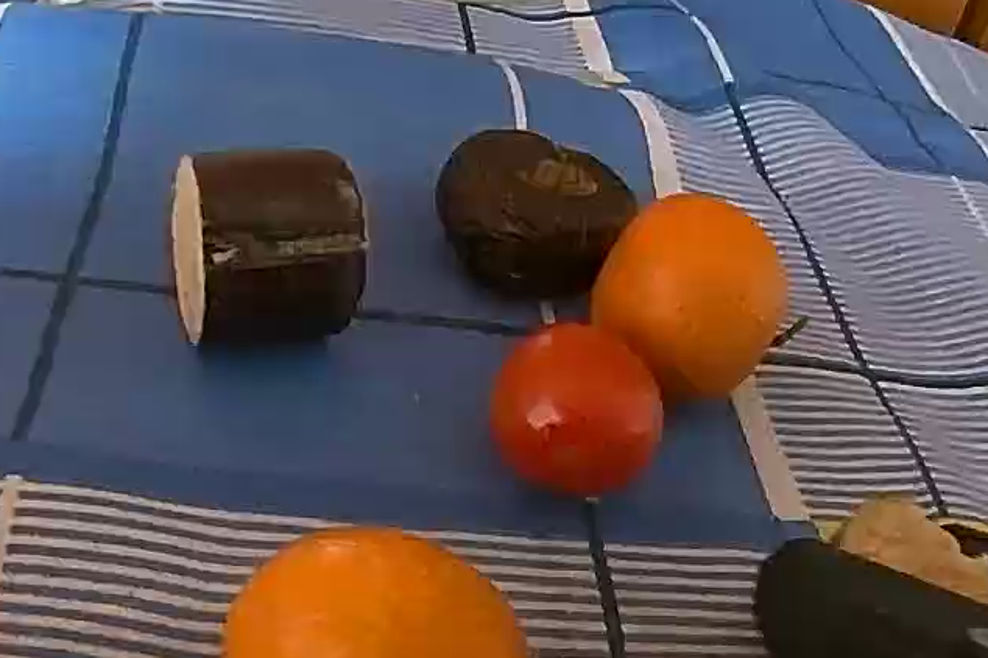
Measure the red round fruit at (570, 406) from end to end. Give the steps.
Actual size ≈ 2.8 cm
Edge pixels: (498, 380), (659, 438)
Size in the image = √((659 − 498)² + (438 − 380)²) = 171 px
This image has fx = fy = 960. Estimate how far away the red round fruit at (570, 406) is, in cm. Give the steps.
Depth = focal length × actual size ÷ size in the image = 960 × 2.8 ÷ 171 = 15.7 cm
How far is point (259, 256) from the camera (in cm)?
14.6
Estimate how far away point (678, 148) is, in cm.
23.3
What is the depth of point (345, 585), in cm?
10.7
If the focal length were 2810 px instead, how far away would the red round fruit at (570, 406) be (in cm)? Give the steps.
Depth = focal length × actual size ÷ size in the image = 2810 × 2.8 ÷ 171 = 46.0 cm
